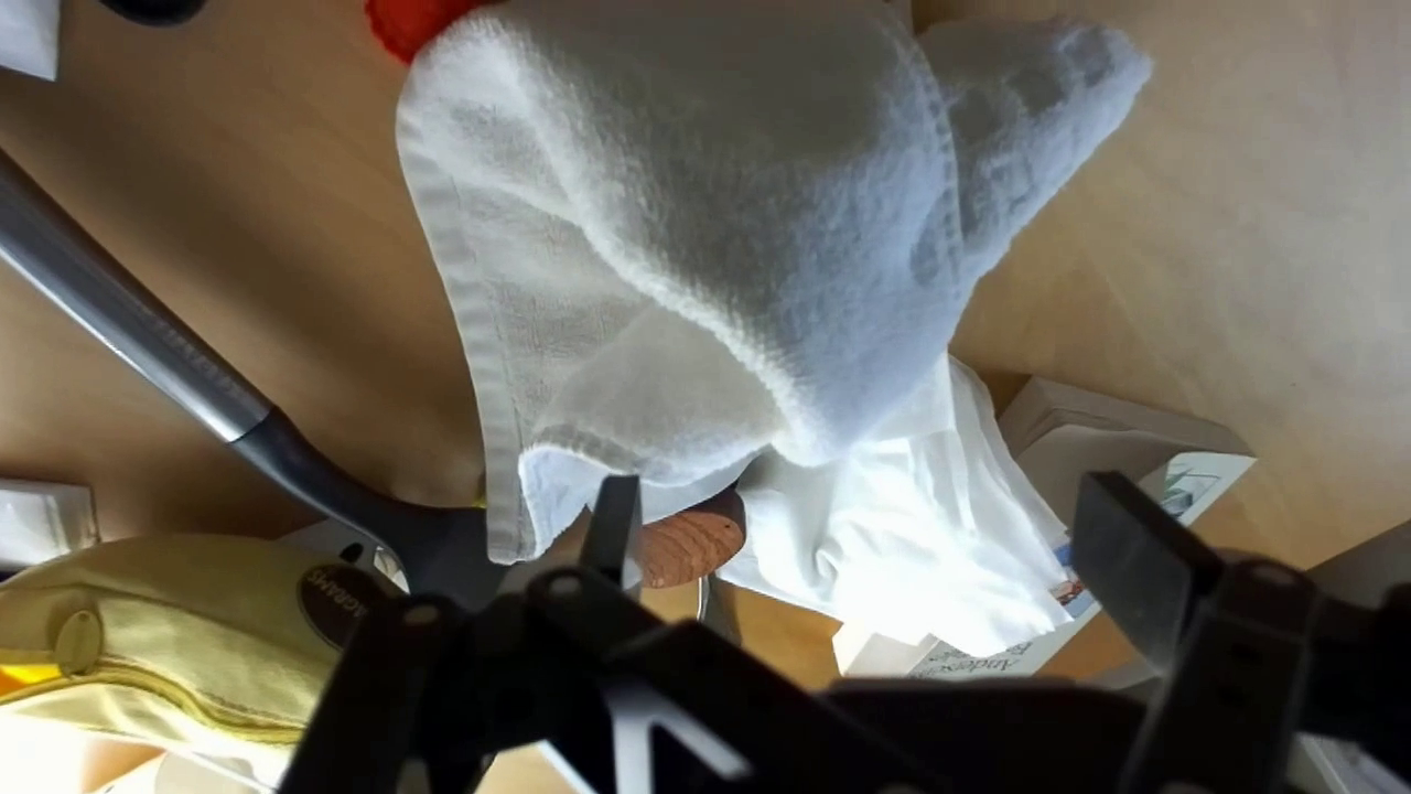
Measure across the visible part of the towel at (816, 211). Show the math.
Real size ≈ 20.1 cm
Endpoints: (449, 295), (1093, 149)
Size in pixels = √((1093 - 449)² + (295 - 149)²) = 660 px
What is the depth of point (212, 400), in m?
0.26
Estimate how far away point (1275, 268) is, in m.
0.33
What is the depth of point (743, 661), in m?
0.09
